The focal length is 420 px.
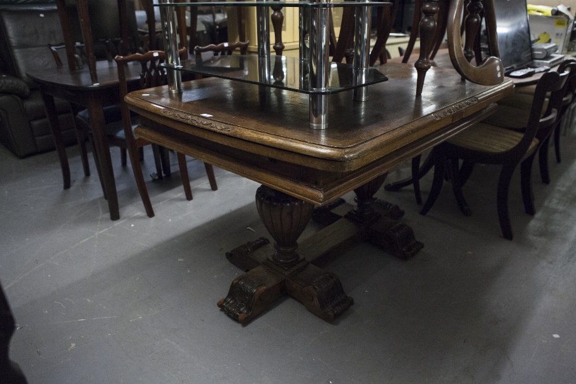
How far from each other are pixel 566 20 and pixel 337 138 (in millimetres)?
3116

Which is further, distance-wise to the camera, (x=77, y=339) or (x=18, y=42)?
(x=18, y=42)

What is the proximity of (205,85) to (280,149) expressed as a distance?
0.78 m

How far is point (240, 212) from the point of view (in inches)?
92.9

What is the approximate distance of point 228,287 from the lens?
69.1 inches

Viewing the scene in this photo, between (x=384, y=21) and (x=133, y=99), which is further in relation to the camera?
(x=384, y=21)

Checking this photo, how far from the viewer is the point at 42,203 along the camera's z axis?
2480 millimetres

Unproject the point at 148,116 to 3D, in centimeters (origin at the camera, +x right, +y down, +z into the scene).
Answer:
(-46, -25, 139)

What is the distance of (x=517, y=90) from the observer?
8.17 feet

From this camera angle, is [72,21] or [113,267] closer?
[113,267]

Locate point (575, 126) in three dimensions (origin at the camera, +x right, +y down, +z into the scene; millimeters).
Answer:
(2612, -598, 3771)

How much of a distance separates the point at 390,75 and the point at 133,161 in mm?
1371

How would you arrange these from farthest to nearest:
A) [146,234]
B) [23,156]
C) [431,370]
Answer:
1. [23,156]
2. [146,234]
3. [431,370]

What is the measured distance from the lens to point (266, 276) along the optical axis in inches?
65.2

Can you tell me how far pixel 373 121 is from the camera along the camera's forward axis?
3.86 ft

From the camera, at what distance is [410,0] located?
4.95 metres

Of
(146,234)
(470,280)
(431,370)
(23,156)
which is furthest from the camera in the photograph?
(23,156)

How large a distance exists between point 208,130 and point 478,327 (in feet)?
3.86

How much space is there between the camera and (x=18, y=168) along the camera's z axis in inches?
117

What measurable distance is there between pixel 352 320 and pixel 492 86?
3.29 feet

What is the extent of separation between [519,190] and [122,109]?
2.36 m

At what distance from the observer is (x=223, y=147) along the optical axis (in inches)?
48.5

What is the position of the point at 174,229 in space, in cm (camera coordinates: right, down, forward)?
(-59, 20, 220)
